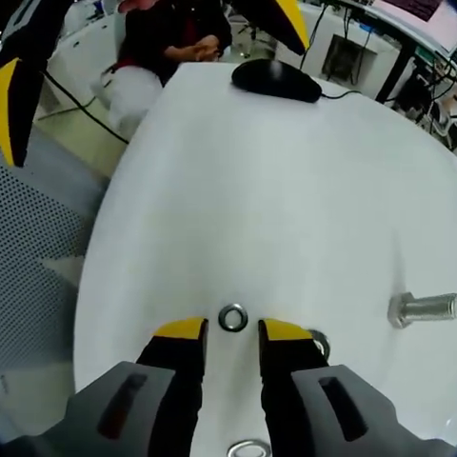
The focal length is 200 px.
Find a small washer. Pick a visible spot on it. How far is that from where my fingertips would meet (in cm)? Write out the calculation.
Where the fingertips would meet: at (230, 325), depth ≈ 12.5 cm
Small washer: at (232, 308), depth ≈ 12.4 cm
Forward = object depth − fingertip depth = 12.4 − 12.5 = -0.1 cm
Right of the fingertips ≈ 0.2 cm
Down from the fingertips ≈ -1.3 cm
Distance = √(forward² + right² + down²) = √((-0.1)² + 0.2² + (-1.3)²) = 1.3 cm
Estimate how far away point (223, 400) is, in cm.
10.3
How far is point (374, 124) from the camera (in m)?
0.187
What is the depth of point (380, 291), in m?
0.123
